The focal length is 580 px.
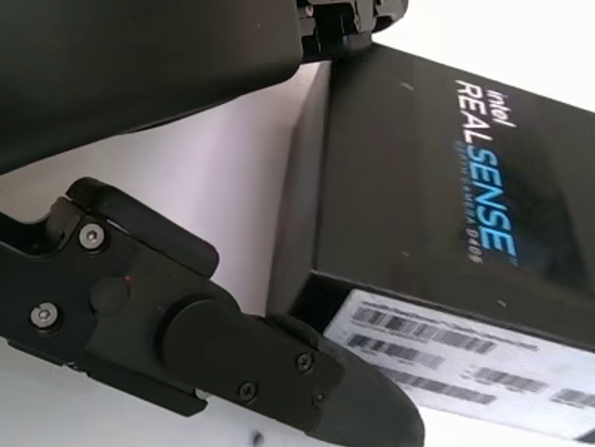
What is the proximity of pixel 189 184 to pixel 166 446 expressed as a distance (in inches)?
2.45

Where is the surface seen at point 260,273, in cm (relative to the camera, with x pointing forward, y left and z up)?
(13.9, 0.9, -1.2)

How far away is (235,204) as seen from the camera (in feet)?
0.48

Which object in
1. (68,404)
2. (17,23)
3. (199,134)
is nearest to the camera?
(17,23)

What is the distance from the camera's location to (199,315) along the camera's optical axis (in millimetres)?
81

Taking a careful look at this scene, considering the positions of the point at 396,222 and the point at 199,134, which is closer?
the point at 396,222

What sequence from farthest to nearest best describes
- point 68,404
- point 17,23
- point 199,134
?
point 199,134
point 68,404
point 17,23

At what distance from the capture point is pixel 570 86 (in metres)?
0.21

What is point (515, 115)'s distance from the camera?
14.8 cm

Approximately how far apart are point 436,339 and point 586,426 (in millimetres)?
50

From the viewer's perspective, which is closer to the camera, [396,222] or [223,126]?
[396,222]

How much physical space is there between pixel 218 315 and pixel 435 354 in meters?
0.05

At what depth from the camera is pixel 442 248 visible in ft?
0.37

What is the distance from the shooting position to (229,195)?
0.15 meters

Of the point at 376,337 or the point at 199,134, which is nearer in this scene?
the point at 376,337

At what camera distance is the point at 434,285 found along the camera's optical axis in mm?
107

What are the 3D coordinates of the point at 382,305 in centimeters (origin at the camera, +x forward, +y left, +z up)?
(10.5, -1.5, -1.4)

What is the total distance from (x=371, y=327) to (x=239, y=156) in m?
0.07

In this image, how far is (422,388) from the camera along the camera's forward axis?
5.07 inches

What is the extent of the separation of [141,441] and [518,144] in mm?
106

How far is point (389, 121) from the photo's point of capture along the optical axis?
13.1 centimetres

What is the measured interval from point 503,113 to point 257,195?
0.06 meters

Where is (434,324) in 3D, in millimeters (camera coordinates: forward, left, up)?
(109, -25, -18)
